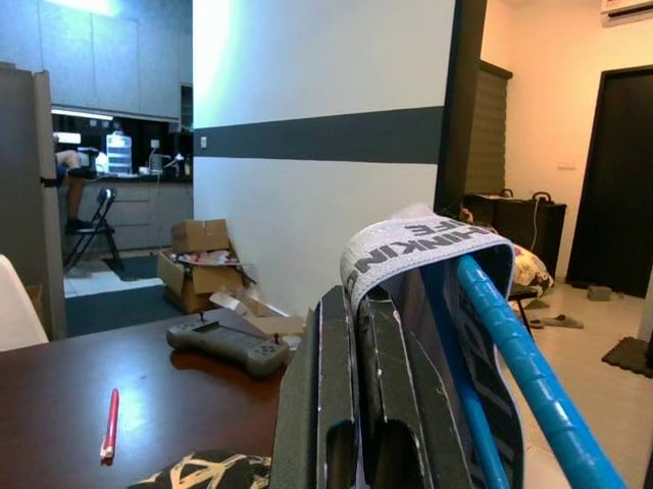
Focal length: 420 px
the point at column 266, row 378 depth (inches): 24.1
distance the point at column 161, row 397 to the grey lettered waistband seen at column 409, row 246 (inches): 21.7
camera-to-point at column 161, row 397 distance (inches): 21.6
the grey lettered waistband seen at column 409, row 246 camera range (inches): 4.1
the point at column 511, row 463 depth estimate (inches): 4.1
